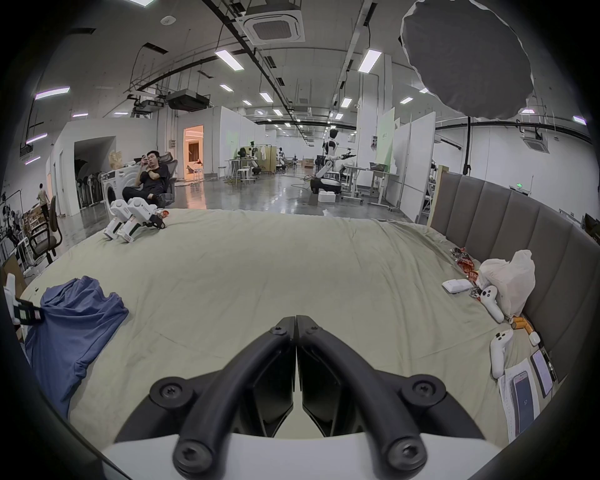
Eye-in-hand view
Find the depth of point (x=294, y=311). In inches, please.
Its depth is about 13.4 inches.
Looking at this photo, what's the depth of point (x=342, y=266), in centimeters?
Around 50.2 centimeters.
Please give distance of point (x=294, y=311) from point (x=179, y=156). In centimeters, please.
That's roughly 786.2 centimeters.
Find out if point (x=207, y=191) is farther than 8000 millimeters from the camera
no
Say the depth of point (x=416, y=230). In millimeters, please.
762 millimeters from the camera.
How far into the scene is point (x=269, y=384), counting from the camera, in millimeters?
Looks like 63 millimeters.
